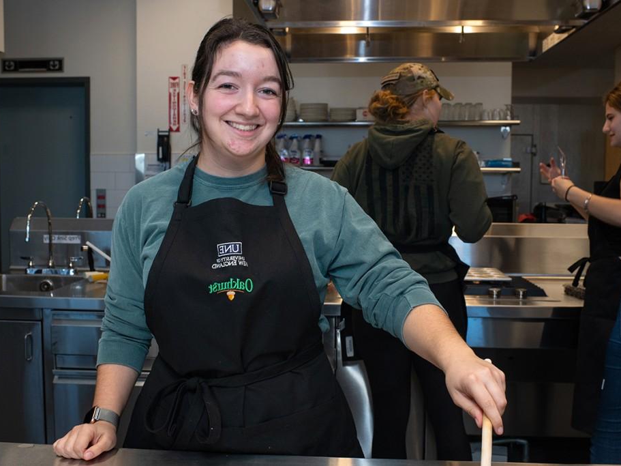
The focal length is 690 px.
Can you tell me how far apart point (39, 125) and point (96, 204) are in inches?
39.9

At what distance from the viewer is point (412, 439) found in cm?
282

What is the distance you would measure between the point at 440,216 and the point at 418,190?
0.13 m

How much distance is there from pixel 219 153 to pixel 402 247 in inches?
52.0

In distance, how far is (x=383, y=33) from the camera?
3.17 m

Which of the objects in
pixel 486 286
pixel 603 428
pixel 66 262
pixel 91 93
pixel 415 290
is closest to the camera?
pixel 415 290

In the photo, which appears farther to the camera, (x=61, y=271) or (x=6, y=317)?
(x=61, y=271)

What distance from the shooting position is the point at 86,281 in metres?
3.25

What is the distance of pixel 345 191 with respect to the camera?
143cm

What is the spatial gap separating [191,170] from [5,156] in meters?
5.85

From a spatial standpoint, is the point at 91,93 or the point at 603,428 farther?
the point at 91,93

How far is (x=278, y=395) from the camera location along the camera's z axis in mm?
1297

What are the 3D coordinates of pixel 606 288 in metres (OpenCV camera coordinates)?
(1.09, 0.21, 2.55)

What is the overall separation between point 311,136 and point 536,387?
3541 mm

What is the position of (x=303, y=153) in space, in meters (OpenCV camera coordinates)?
(-0.07, -0.72, 6.29)

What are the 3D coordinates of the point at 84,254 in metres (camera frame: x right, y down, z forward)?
(-1.19, 0.11, 3.63)

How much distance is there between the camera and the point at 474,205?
251 centimetres

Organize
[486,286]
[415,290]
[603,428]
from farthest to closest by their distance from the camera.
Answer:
1. [486,286]
2. [603,428]
3. [415,290]

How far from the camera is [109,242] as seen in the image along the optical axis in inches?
143

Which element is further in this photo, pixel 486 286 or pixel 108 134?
pixel 108 134

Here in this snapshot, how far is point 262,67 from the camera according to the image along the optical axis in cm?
130

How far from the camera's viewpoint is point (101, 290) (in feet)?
9.83

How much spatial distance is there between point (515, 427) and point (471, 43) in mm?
1928
